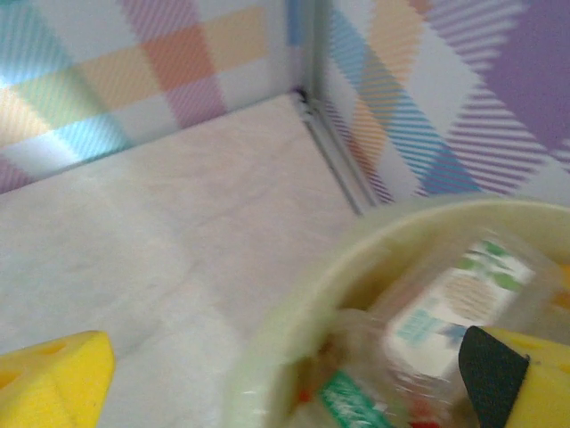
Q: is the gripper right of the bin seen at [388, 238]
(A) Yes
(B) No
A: B
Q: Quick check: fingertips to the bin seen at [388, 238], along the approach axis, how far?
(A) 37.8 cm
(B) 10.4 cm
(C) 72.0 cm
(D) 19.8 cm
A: B
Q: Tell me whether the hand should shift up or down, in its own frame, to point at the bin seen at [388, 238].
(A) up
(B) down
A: B
